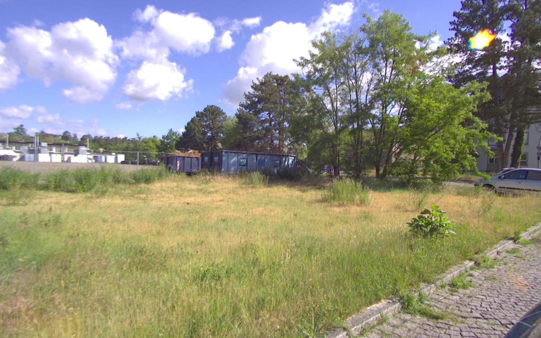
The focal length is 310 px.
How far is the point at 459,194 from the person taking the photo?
1473 centimetres

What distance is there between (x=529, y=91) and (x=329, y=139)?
2774cm

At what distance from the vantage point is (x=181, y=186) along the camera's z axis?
14.0 metres

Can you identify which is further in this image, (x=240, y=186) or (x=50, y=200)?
(x=240, y=186)

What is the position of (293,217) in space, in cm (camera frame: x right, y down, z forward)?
(60, 120, 802)

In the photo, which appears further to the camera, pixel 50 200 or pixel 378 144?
pixel 378 144

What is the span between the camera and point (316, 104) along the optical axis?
19.3m

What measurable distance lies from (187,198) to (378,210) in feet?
22.2

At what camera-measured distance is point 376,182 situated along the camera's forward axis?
17.0 m

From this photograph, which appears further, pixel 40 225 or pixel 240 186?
pixel 240 186

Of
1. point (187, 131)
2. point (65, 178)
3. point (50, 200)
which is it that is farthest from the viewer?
point (187, 131)

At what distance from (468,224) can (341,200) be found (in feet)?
15.4

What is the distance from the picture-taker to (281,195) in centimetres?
1287

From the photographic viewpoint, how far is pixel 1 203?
9114 mm

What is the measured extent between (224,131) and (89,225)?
68216mm

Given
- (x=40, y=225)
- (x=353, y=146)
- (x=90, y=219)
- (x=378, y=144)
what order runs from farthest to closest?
(x=353, y=146)
(x=378, y=144)
(x=90, y=219)
(x=40, y=225)

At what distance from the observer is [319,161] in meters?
21.7

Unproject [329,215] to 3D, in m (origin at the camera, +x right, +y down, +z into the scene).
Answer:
(1.61, 1.22, 8.50)

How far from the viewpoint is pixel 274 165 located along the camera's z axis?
21741 millimetres

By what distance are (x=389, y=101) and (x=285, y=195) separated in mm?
8365

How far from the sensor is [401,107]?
1767 cm

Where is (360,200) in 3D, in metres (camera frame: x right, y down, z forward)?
(3.10, 1.04, 10.63)

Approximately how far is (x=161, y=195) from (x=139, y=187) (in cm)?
220
